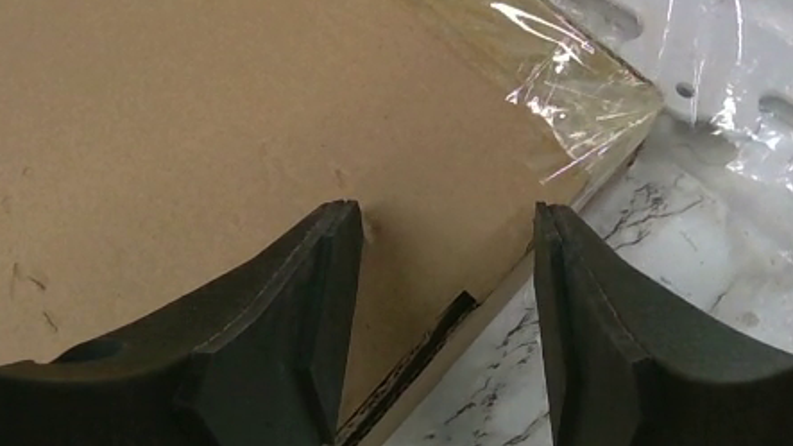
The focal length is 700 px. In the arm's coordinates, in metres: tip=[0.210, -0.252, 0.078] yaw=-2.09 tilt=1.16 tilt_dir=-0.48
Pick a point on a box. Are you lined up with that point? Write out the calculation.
Box: at (131, 17)
Spot straight below the gripper: (450, 227)
Gap right in the image: about -0.081 m
Gap up in the image: about 0.054 m
Image right, in the arm's axes = (cos(yaw), sin(yaw)) = (cos(-2.09), sin(-2.09)) = (-0.496, -0.868)
Image up, in the arm's axes = (-sin(yaw), cos(yaw)) = (0.868, -0.496)
Move = gap right * image right + gap up * image up = -0.081 * (-0.496, -0.868) + 0.054 * (0.868, -0.496) = (0.087, 0.044) m
New position = tip + move = (0.210, -0.252) + (0.087, 0.044) = (0.297, -0.208) m
Length of the move = sqrt(0.087^2 + 0.044^2) = 0.097 m
Lined up (within 0.02 m)? 0.097 >= 0.02, so no
